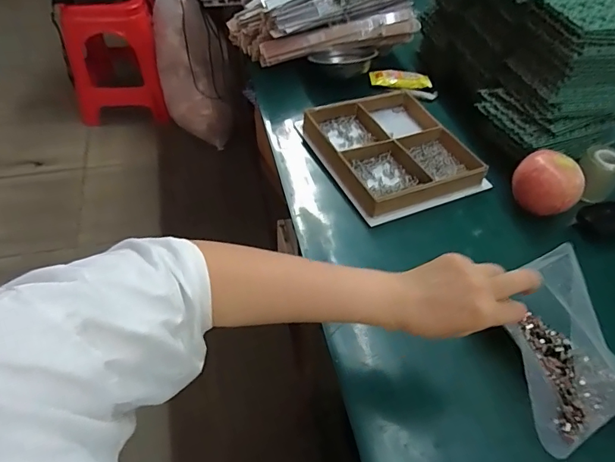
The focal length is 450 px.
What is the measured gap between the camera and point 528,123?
2.166ft

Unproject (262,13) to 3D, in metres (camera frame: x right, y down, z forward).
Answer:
(-0.079, -0.382, 0.803)

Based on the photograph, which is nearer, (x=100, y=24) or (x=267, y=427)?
(x=267, y=427)

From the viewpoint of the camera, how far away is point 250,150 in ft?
5.47

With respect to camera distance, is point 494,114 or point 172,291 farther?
point 494,114

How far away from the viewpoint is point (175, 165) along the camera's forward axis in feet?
5.53

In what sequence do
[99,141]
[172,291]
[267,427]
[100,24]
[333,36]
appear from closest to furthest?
[172,291] < [333,36] < [267,427] < [100,24] < [99,141]

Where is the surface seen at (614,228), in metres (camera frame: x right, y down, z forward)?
(0.436, -0.004, 0.628)

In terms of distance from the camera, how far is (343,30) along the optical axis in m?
0.82

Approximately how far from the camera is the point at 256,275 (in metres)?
0.38

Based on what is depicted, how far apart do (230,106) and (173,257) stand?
139.0cm

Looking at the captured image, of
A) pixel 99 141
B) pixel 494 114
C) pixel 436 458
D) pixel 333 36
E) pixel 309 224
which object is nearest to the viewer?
pixel 436 458

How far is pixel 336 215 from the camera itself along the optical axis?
625mm

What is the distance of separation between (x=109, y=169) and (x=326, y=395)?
1162 millimetres

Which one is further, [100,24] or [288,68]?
[100,24]

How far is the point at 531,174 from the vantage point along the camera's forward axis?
0.59 meters

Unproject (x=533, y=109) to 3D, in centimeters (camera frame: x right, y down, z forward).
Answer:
(32.9, -17.6, 65.0)

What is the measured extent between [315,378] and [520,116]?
0.76 metres

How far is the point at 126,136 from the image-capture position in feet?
5.76

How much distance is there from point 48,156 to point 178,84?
548 mm

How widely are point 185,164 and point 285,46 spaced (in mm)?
965

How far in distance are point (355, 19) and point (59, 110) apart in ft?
4.99

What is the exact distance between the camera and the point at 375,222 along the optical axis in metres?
0.61
